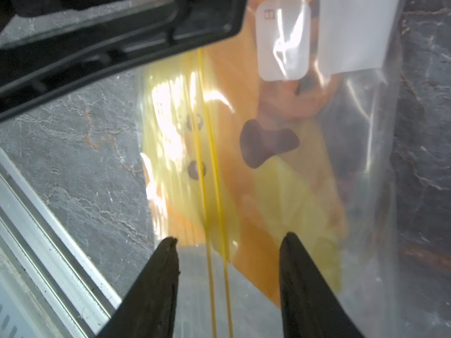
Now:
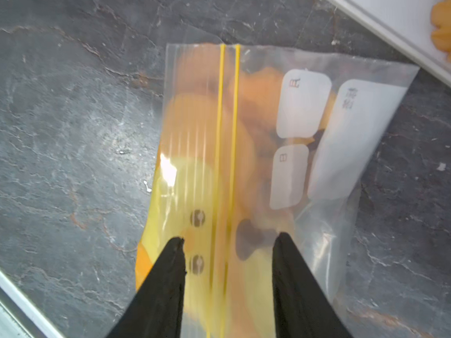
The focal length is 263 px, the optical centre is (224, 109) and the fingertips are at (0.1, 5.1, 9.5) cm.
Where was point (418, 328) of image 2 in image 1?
out of view
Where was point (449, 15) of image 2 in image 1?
out of view
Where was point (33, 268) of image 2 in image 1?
[57, 188]
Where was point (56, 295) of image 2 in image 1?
[76, 214]
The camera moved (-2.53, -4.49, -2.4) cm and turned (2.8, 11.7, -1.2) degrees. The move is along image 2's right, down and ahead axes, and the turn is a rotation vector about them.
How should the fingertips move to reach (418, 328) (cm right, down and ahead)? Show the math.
Match in image 1: out of view, so can't triangulate
Depth: about 15.0 cm
Right of the camera: about 11.1 cm
Down from the camera: about 11.7 cm
Offset = (right, down, depth) - fingertips = (11.1, 11.7, 15.0) - (0.1, 5.1, 9.5) = (11.0, 6.6, 5.5) cm
Between the fingers? no
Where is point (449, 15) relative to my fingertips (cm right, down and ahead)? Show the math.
Match in image 1: out of view, so can't triangulate
Depth: about 14.1 cm
Right of the camera: about 12.1 cm
Down from the camera: about -4.7 cm
Offset = (right, down, depth) - fingertips = (12.1, -4.7, 14.1) - (0.1, 5.1, 9.5) = (12.0, -9.8, 4.6) cm
Between the fingers? no
